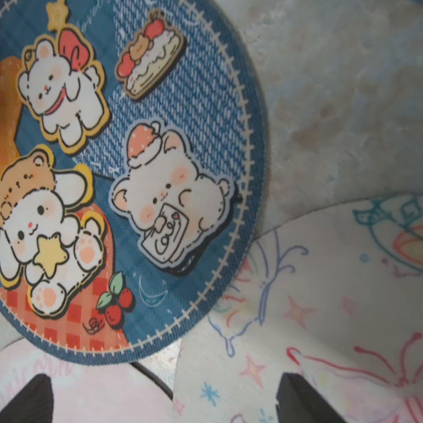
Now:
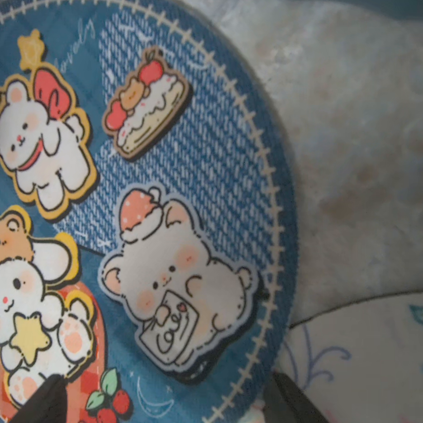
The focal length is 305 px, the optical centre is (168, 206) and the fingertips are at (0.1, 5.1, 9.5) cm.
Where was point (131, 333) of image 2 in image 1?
[134, 241]
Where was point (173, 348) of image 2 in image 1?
[168, 249]
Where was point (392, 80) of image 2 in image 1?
[349, 38]
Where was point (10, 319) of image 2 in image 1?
[34, 241]
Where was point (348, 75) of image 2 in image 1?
[317, 34]
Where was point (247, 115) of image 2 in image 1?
[228, 59]
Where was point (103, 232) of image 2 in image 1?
[113, 161]
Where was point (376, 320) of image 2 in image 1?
[328, 223]
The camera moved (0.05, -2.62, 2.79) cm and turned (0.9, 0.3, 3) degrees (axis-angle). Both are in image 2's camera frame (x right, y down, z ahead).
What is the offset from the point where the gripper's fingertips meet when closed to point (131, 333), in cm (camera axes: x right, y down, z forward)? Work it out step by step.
Same point in image 1: (134, 241)
Lens distortion: small
With the camera's turn undone = (134, 241) rotated by (-0.9, -0.3, -3) degrees = (134, 248)
Parallax in y = 248 − 333 = -85 px
Pixels from centre = 248 − 206 = 42 px
Depth = (focal length × move down − pixels from centre × move ahead) ÷ parallax = (305 × (-2.62) − 42 × 2.79) ÷ (-85) = (-799.1 − 117.18) ÷ (-85) = -916.28 ÷ (-85) = 10.8 cm
Right of the camera ≈ -1.3 cm
Down from the camera ≈ 4.2 cm
Offset = (right, down, depth) − fingertips = (-1.3, 4.2, 10.8) − (0.1, 5.1, 9.5) = (-1.4, -0.9, 1.3) cm
Between the fingers? no
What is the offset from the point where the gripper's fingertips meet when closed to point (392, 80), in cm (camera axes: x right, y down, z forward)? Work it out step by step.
Same point in image 1: (349, 38)
Lens distortion: small
With the camera's turn undone = (349, 38) rotated by (-0.9, -0.3, -3) degrees = (336, 36)
Parallax in x = 336 − 392 = -56 px
Pixels from centre = 336 − 168 = 168 px
Depth = (focal length × move right − pixels from centre × move ahead) ÷ parallax = (305 × 0.05 − 168 × 2.79) ÷ (-56) = (15.25 − 468.72) ÷ (-56) = -453.47 ÷ (-56) = 8.1 cm
Right of the camera ≈ 6.0 cm
Down from the camera ≈ -3.1 cm
Offset = (right, down, depth) − fingertips = (6.0, -3.1, 8.1) − (0.1, 5.1, 9.5) = (5.9, -8.2, -1.4) cm
Between the fingers? no
